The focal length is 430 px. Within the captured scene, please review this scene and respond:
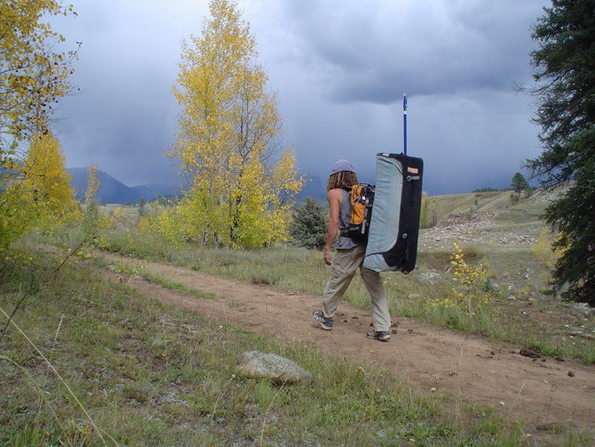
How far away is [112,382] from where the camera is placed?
139 inches

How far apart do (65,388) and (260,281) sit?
6909mm

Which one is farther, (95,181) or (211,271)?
(95,181)

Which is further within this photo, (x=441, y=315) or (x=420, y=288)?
(x=420, y=288)

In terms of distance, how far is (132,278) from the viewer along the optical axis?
8531 mm

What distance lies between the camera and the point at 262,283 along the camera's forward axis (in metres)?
9.99

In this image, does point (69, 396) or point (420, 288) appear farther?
point (420, 288)

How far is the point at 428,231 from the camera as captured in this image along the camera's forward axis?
72375 mm

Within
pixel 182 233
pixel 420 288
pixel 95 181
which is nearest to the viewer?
pixel 420 288

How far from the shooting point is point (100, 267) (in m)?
8.85

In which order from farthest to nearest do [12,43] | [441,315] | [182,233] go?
[182,233]
[441,315]
[12,43]

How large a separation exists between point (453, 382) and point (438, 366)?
20.9 inches

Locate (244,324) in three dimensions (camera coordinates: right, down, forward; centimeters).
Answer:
(-79, 148, 634)

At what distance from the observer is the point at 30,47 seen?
5.95m

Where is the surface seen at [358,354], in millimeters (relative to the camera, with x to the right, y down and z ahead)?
(746, 1611, 5301)

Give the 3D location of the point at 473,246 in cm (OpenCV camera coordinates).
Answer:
(1604, 213, 3938)

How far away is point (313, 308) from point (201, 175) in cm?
1124

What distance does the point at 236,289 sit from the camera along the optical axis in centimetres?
908

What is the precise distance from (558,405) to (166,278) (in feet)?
23.7

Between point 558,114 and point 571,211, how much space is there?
10.8 ft

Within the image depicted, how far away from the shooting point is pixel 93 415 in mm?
2830

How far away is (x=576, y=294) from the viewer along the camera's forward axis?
14.8m

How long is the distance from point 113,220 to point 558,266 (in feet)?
103
